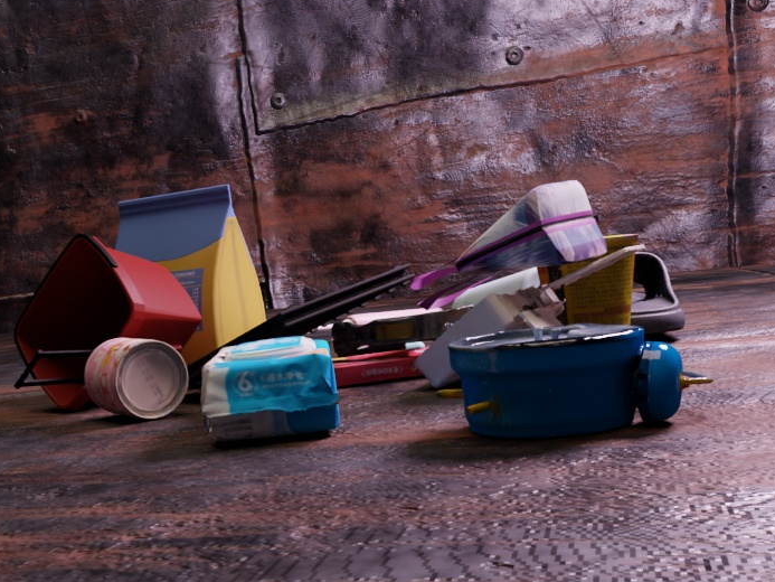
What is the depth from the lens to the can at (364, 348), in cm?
113.4
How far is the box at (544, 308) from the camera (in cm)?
86.2
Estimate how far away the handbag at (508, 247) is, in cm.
89.6
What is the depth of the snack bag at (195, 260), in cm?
111.5
